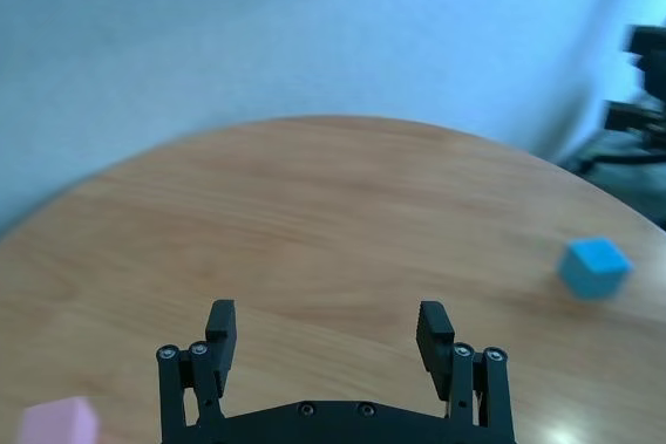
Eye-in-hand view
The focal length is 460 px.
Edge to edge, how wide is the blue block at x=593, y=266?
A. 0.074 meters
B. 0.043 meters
B.
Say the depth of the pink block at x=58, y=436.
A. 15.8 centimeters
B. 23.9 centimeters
B.
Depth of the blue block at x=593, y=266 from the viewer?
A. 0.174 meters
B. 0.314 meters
B.
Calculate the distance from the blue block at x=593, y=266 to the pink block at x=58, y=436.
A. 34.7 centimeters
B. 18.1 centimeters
A.
